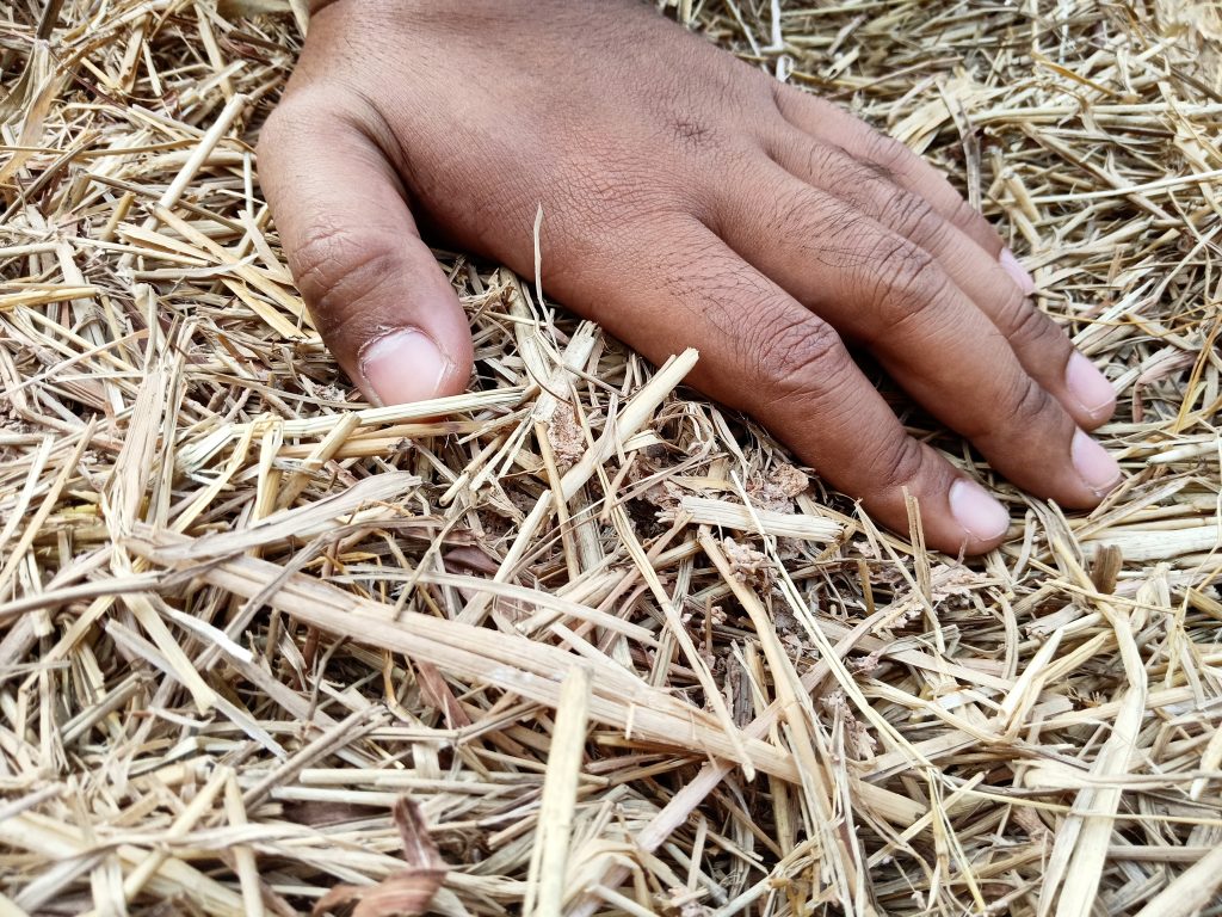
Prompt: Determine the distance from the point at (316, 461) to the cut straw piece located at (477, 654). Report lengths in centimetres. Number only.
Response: 5

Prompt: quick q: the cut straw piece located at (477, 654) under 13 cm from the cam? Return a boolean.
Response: False

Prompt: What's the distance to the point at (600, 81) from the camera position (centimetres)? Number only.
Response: 28

